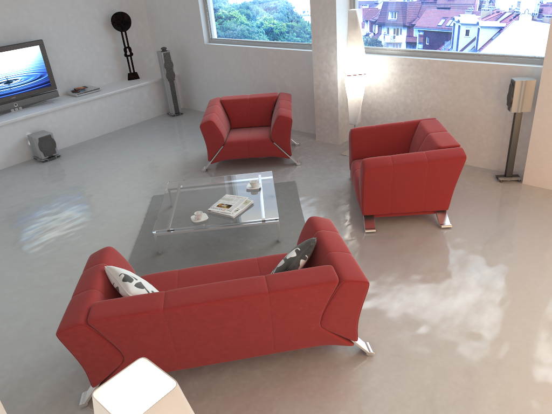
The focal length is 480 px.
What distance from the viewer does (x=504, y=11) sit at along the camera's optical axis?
4.94m

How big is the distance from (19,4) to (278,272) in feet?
21.4

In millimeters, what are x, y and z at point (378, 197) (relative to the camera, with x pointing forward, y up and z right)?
(4505, 89, 968)

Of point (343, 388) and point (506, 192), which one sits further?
point (506, 192)

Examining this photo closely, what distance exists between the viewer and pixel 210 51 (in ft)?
26.0

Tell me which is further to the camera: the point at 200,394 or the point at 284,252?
the point at 284,252

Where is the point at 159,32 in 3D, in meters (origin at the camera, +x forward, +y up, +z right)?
(8.62, 3.14, -2.10)

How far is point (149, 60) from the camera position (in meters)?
8.94

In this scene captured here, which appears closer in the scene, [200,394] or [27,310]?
[200,394]

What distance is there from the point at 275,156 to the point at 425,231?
2.28 metres

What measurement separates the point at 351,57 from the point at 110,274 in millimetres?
3936

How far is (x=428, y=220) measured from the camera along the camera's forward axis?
15.3 ft

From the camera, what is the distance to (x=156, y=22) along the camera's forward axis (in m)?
8.55

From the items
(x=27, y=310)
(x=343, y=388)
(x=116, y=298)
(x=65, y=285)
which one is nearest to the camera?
(x=116, y=298)

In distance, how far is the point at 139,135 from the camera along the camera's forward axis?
7772 millimetres

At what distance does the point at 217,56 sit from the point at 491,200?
4.95 metres

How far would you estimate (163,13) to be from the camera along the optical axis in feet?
27.3

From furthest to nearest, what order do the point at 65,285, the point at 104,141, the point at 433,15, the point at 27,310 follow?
the point at 104,141
the point at 433,15
the point at 65,285
the point at 27,310

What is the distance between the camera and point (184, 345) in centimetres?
286

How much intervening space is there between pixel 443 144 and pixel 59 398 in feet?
12.2

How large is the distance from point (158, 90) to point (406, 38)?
4.62 metres

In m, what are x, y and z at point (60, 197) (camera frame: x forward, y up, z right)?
(5.87, 0.12, -2.64)

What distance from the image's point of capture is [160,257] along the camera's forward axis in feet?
14.6
